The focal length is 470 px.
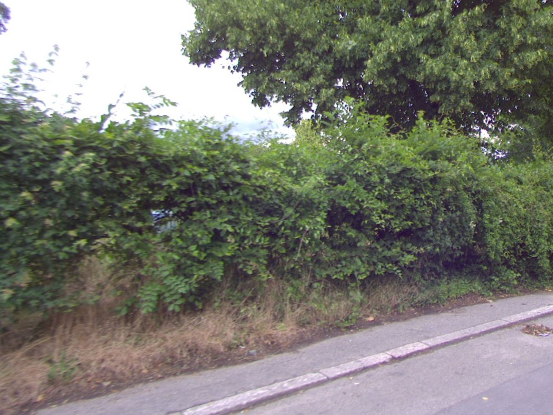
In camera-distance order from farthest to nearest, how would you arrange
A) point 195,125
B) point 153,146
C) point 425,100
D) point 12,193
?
point 425,100 → point 195,125 → point 153,146 → point 12,193

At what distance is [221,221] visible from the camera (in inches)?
171

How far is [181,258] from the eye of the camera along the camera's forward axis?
433cm

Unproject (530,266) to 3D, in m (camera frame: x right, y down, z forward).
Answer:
(3.93, 0.89, 6.87)

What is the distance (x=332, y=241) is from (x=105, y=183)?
253cm

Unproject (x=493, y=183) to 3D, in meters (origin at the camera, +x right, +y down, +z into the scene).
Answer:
(3.04, -0.32, 6.25)

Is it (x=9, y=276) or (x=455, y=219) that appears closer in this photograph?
(x=9, y=276)

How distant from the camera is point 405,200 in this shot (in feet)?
17.5

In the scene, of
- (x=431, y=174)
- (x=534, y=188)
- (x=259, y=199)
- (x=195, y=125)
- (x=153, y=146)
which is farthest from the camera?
(x=534, y=188)

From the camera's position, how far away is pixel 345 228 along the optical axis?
5.37 metres

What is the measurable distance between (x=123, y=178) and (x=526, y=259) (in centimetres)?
577

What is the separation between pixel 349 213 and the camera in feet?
19.0

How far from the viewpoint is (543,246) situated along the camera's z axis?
249 inches

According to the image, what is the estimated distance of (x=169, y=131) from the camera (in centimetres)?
471

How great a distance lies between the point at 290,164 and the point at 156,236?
5.07ft

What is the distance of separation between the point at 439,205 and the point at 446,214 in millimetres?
824

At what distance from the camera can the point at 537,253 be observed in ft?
20.8

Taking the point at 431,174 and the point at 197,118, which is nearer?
the point at 197,118

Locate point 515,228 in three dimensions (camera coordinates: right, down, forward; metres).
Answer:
(3.38, 0.30, 6.30)

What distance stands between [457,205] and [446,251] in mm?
612

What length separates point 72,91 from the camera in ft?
13.2

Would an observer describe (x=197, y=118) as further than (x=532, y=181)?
No

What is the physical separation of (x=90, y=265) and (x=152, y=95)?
1.48 meters
